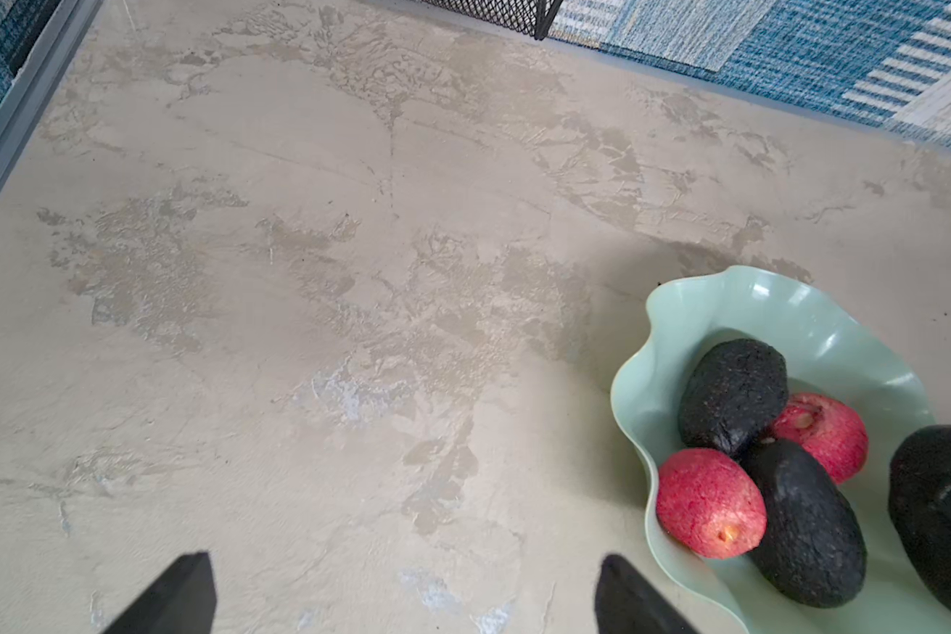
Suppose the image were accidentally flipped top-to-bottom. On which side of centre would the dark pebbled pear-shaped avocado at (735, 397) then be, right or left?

right

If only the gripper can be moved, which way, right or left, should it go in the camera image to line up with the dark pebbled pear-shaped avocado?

right

